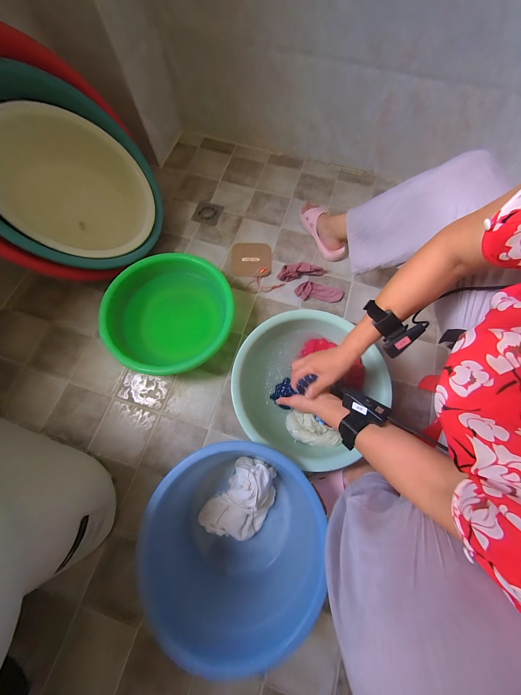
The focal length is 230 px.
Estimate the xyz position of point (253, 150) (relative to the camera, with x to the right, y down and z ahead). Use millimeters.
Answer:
(-31, -836, 968)

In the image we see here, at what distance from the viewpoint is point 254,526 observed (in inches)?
22.44

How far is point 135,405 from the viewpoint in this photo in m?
0.68

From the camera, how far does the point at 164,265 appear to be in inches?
26.82

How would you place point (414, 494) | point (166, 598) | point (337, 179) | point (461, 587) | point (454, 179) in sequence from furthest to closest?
point (337, 179)
point (166, 598)
point (454, 179)
point (414, 494)
point (461, 587)

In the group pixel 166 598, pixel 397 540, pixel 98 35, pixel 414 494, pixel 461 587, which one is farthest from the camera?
pixel 98 35

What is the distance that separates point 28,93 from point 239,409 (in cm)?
92.3

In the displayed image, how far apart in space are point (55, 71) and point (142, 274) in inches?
20.44

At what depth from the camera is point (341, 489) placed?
1.795 ft

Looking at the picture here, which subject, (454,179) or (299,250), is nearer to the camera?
(454,179)

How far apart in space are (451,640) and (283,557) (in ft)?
1.57

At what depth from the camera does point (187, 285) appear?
0.72 m

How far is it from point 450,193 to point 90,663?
1355 mm

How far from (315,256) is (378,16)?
58.6 centimetres

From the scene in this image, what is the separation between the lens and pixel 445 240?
1.031 ft

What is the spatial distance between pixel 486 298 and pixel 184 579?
0.81 metres

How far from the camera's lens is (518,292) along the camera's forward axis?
25.6cm

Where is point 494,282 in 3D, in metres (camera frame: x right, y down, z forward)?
(0.369, -0.102, 0.359)

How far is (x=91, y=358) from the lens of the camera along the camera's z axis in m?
0.72

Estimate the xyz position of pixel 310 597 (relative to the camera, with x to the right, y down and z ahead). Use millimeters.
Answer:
(100, 503, 458)

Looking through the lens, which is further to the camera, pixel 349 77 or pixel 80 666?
pixel 349 77

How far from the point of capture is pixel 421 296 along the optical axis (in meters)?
0.35

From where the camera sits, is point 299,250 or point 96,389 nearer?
point 96,389
